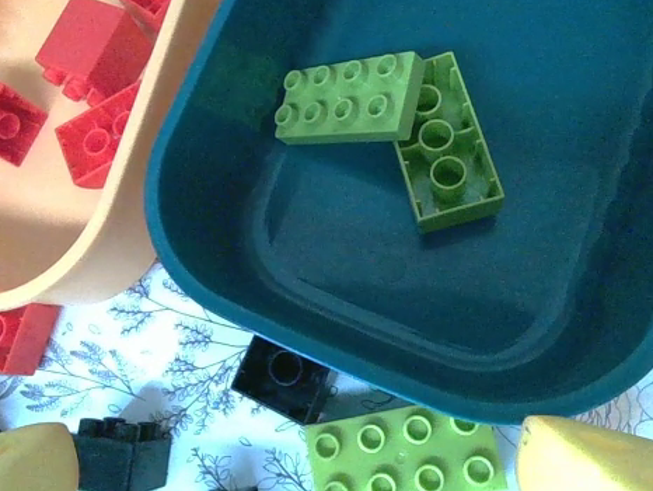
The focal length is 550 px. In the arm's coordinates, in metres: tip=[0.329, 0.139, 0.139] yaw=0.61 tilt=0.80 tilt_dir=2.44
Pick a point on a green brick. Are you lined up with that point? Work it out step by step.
Green brick: pixel (402, 458)
Where the gripper would land if lowered vertically: (370, 434)
Error right in the image ≈ 0.010 m
Error up in the image ≈ -0.008 m
Image right, in the arm's axes = (cos(yaw), sin(yaw)) = (cos(0.61), sin(0.61)) = (0.820, 0.573)
Image up, in the arm's axes = (-sin(yaw), cos(yaw)) = (-0.573, 0.820)
Move = error right × image right + error up × image up = 0.010 × (0.820, 0.573) + (-0.008) × (-0.573, 0.820) = (0.013, -0.001) m
Target = tip + move = (0.329, 0.139) + (0.013, -0.001) = (0.342, 0.138) m
Length of the move = √(0.013² + (-0.001)²) = 0.013 m
Lined up (within 0.02 m)? 0.013 < 0.02, so yes
